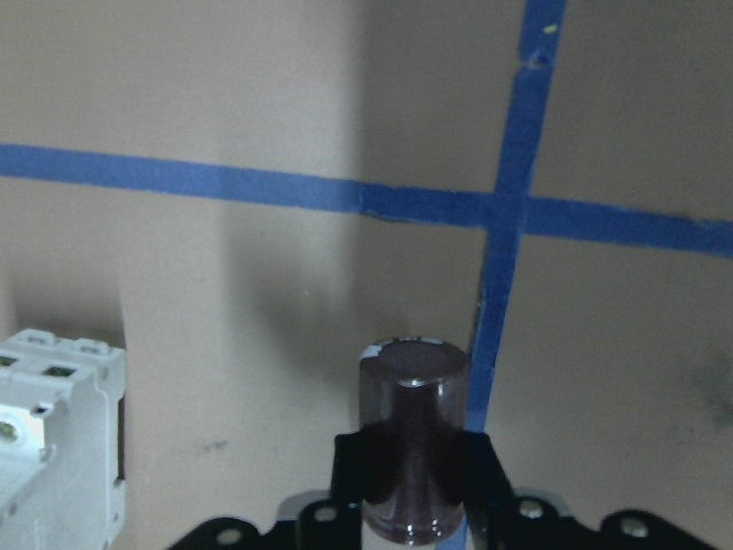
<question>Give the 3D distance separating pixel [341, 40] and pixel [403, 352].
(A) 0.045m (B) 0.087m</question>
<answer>B</answer>
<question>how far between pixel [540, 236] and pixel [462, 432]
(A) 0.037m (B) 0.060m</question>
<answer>B</answer>
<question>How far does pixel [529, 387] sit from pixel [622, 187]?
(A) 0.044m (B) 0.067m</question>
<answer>B</answer>
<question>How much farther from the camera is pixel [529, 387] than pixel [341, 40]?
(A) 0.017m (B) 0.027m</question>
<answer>B</answer>
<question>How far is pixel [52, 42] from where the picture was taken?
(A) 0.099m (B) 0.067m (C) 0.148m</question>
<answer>C</answer>
